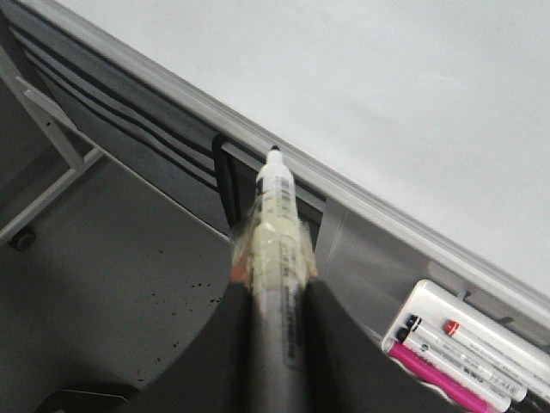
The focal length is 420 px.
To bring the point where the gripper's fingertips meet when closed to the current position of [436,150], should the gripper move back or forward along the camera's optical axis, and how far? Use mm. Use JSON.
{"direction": "forward", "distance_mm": 141}

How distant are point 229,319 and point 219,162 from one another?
40.0cm

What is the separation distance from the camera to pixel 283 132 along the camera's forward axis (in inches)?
12.25

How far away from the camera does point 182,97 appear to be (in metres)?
0.348

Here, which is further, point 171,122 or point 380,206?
point 171,122

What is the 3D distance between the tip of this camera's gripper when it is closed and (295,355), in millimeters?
27

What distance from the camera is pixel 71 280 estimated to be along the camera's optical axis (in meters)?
1.144

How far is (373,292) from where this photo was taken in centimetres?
50.7

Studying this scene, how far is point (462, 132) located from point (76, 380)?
108.4cm

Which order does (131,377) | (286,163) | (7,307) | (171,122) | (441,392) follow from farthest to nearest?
(7,307) > (131,377) > (171,122) > (441,392) > (286,163)

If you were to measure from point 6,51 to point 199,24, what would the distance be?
713 mm

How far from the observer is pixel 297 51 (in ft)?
0.924

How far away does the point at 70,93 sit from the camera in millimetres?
649

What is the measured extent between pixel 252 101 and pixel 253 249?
211mm

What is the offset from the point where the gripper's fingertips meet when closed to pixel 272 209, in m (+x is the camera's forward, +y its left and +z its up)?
(0.017, 0.003, 0.028)

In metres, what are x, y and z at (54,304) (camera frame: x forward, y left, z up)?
(1.114, 0.587, -0.280)

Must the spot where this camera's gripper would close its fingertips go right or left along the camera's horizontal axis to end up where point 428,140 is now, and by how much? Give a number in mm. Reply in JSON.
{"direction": "right", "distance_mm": 91}

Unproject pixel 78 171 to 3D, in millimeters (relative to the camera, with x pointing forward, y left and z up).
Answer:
(1271, 600, 77)

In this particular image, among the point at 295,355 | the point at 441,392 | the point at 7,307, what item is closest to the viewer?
the point at 295,355

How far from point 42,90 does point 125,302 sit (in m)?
0.553

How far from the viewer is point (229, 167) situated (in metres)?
0.496

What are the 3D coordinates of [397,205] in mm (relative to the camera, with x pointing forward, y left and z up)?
(286, -81, -5)

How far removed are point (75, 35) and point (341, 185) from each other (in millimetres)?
282

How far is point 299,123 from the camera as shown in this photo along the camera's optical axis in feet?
0.988

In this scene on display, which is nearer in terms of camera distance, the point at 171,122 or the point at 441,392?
the point at 441,392

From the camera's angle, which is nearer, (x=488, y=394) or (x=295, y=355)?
(x=295, y=355)

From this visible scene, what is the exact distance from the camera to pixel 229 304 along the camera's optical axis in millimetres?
98
